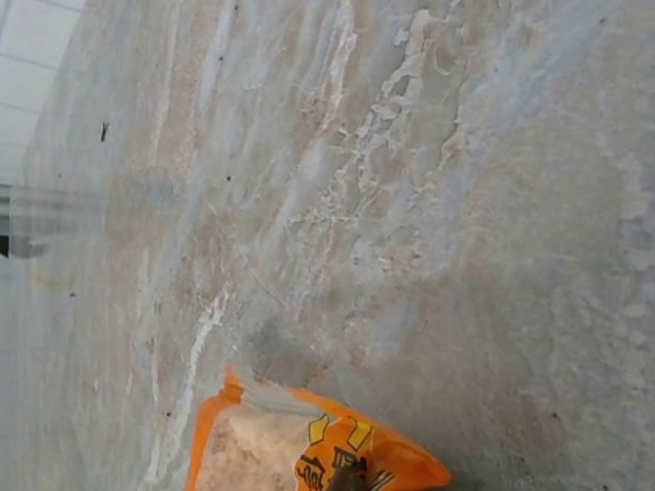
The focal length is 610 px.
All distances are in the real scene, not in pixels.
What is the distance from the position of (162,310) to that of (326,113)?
0.11 metres

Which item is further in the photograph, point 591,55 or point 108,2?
point 108,2

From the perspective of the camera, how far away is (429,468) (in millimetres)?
83

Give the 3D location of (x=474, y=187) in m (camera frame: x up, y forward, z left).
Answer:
(0.009, 0.091, -0.022)

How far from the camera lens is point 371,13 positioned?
11.7cm

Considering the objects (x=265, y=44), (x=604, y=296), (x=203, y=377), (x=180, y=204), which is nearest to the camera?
(x=604, y=296)

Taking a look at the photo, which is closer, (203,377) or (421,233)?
(421,233)

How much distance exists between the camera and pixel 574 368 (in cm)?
7.4

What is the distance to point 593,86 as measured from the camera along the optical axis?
75 mm

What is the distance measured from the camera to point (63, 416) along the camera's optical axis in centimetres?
34.1

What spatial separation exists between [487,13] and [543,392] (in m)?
0.06

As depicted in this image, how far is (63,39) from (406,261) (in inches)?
15.55

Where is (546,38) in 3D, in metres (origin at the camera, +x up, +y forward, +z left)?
(0.028, 0.082, -0.030)

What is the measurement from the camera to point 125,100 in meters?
0.27

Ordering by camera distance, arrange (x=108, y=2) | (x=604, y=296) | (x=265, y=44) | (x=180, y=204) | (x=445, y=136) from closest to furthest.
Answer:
(x=604, y=296) < (x=445, y=136) < (x=265, y=44) < (x=180, y=204) < (x=108, y=2)

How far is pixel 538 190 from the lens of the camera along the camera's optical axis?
3.18 inches

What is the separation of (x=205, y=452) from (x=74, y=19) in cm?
36.0

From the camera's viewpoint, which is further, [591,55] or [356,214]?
[356,214]

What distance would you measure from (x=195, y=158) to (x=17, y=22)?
11.17 inches

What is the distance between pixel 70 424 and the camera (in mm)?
324

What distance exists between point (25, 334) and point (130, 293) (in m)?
0.29

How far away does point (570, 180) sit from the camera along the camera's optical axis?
7.7cm

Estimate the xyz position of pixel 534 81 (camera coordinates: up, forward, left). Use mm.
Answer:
(22, 83, -28)
